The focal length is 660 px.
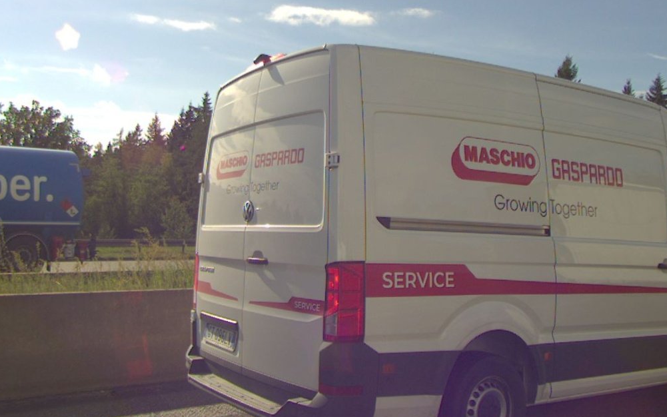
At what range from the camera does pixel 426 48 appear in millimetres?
4144

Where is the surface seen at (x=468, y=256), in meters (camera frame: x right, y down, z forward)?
(0.82, 0.28, 4.16)

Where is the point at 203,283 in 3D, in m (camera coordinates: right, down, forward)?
(-0.64, 0.36, 3.18)

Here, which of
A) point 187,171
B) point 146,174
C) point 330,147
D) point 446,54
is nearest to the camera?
point 187,171

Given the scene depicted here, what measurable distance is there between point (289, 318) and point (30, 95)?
65.1 m

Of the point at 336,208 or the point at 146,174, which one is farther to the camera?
the point at 336,208

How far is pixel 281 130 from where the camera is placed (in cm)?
347

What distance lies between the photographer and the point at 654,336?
541 centimetres

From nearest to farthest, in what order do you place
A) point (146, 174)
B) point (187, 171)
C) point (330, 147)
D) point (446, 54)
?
point (187, 171) < point (146, 174) < point (330, 147) < point (446, 54)

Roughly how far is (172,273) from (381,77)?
1.65 meters

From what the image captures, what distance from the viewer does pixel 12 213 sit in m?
15.6

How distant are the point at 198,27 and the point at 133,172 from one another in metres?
0.83

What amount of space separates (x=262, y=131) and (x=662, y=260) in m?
3.67

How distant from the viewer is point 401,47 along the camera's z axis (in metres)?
4.09

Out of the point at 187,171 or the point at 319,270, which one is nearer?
the point at 187,171

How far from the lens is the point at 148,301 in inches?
127

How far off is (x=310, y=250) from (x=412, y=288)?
739mm

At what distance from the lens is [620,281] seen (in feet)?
17.1

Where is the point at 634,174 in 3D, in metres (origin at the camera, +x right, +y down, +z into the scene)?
(2.35, -0.26, 5.51)

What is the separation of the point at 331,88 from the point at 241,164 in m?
0.70

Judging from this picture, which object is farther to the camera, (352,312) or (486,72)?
(486,72)

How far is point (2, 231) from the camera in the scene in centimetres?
1563

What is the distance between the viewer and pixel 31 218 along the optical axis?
1586cm
